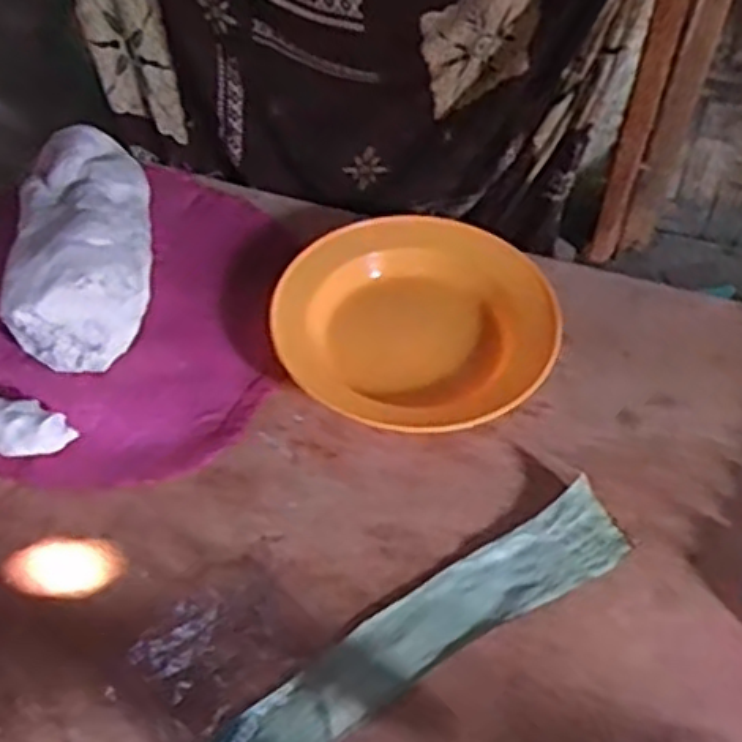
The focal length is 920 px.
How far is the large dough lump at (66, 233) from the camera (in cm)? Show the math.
Opposite edges: (104, 132), (58, 372)
Physical size: about 20.1 cm
Size in the image = sqrt((104 - 58)^2 + (372 - 132)^2) = 244 px
Distance from the camera = focal length * physical size / size in the image = 920 * 20.1 / 244 = 75.8 cm
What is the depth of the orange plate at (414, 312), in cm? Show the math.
Opposite edges: (267, 325), (561, 325)
Physical size: about 23.6 cm
Size in the image = 561 - 267 = 294 px
Distance from the camera = focal length * physical size / size in the image = 920 * 23.6 / 294 = 73.9 cm
